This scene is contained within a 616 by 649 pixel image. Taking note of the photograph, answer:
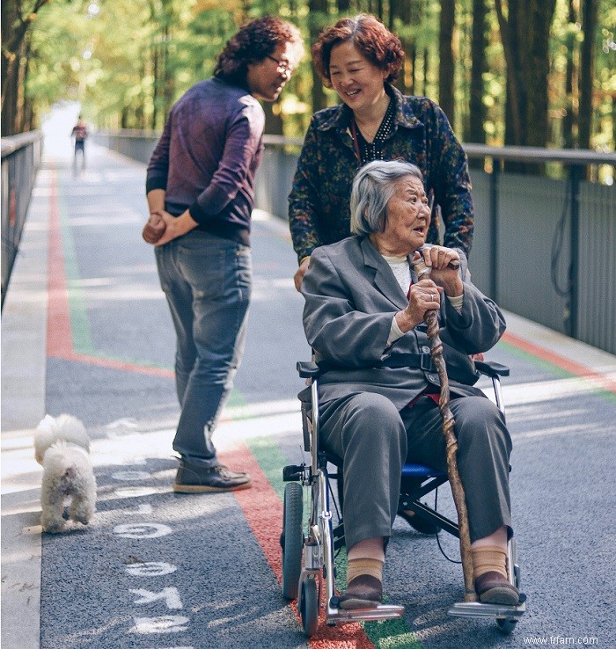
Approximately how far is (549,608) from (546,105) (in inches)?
443

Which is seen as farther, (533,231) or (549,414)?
(533,231)

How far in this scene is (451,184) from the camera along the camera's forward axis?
478 centimetres

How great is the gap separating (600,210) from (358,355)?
5.13m

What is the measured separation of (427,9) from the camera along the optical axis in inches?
1053

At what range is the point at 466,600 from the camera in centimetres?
364

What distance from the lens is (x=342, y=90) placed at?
15.2 feet

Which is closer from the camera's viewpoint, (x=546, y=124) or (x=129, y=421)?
(x=129, y=421)

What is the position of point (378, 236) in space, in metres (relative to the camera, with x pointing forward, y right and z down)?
(4.25, 0.25, -0.31)

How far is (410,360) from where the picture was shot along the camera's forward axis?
13.5 feet

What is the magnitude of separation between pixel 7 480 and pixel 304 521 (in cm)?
146

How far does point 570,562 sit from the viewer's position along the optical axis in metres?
4.57

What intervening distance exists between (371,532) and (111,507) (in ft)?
6.40

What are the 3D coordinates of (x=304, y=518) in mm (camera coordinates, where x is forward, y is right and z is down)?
(5109, -17, 814)

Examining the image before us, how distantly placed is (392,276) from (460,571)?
1145mm

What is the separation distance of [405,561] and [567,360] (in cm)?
424

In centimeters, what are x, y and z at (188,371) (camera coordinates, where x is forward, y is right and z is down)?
(586, -57, 23)

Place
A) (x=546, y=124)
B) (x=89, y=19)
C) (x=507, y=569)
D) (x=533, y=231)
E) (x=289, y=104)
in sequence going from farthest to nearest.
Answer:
(x=89, y=19), (x=289, y=104), (x=546, y=124), (x=533, y=231), (x=507, y=569)

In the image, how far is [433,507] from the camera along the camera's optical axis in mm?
5266

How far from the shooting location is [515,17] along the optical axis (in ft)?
51.4

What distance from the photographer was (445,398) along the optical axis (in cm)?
390

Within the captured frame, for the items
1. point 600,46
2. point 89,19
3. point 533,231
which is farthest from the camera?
point 89,19
